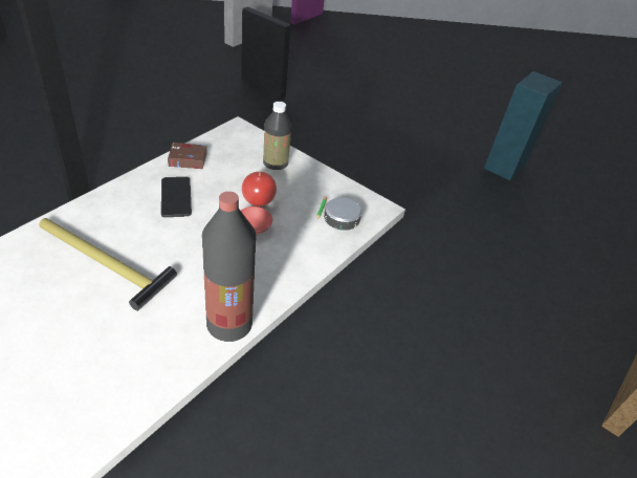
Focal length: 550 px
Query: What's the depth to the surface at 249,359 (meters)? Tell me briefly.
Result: It's 2.02 meters away.
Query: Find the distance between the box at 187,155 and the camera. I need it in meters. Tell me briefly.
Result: The depth is 1.37 meters.
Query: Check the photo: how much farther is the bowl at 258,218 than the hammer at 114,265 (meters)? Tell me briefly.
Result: Estimated 0.18 meters.
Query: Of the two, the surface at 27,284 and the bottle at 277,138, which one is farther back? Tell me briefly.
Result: The bottle at 277,138 is farther.
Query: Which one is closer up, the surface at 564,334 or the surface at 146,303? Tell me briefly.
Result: It looks like the surface at 146,303 is nearer.
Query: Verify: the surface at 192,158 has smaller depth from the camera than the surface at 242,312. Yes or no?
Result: no
